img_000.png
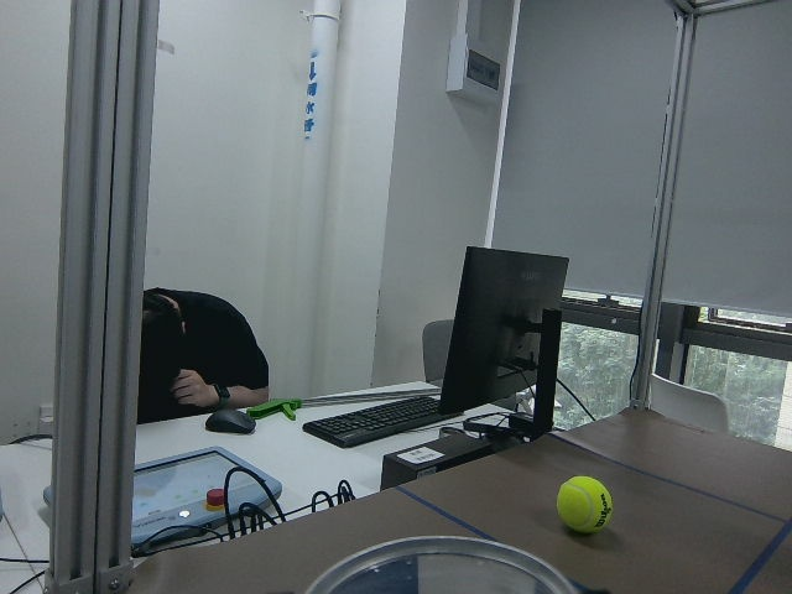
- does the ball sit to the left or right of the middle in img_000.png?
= right
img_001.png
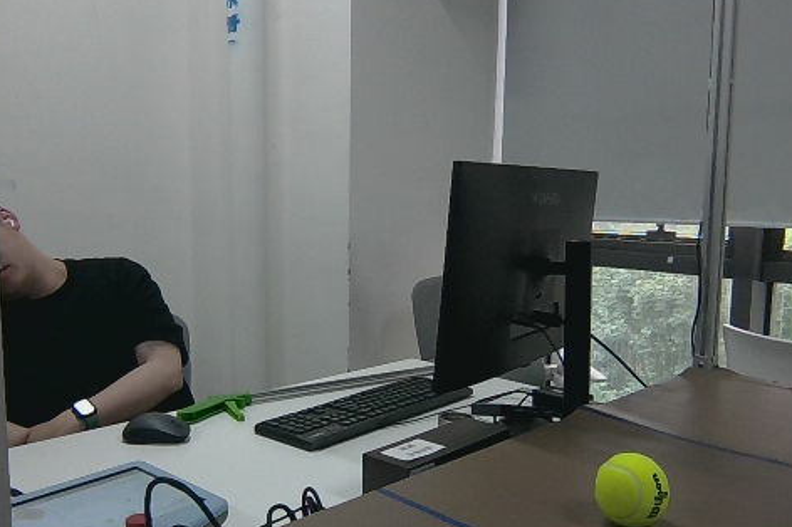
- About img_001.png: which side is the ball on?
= right
